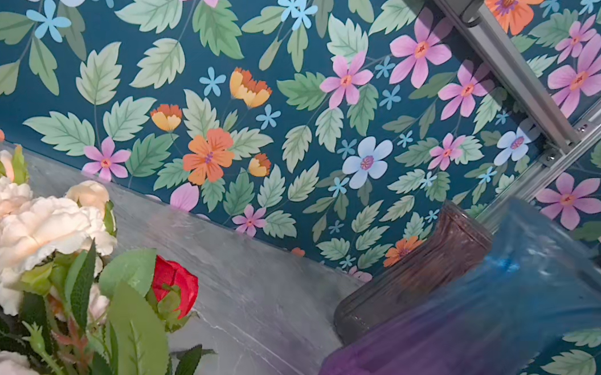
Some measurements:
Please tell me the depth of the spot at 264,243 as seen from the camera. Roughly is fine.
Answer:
It's roughly 24 inches from the lens.
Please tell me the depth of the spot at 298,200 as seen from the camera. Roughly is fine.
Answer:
It's roughly 25 inches from the lens.
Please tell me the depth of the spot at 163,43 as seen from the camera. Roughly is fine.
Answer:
It's roughly 17 inches from the lens.
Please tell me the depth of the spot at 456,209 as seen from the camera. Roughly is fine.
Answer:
It's roughly 20 inches from the lens.
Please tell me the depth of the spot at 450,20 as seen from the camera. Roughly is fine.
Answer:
It's roughly 22 inches from the lens.
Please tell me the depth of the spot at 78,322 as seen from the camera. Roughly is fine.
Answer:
It's roughly 7 inches from the lens.
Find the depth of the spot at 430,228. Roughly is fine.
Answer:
It's about 33 inches away.
